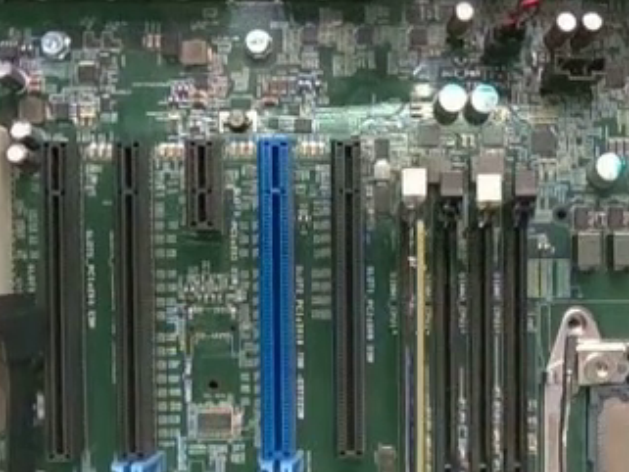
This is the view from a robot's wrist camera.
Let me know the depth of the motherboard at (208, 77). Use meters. 0.233 m
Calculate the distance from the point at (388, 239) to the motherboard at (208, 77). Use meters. 0.071 m
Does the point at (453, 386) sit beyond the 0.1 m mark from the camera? yep
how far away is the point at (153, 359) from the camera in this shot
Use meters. 0.228 m
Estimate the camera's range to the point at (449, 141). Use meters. 0.228 m
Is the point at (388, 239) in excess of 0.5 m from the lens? nope
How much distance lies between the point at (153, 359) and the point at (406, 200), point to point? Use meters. 0.087 m
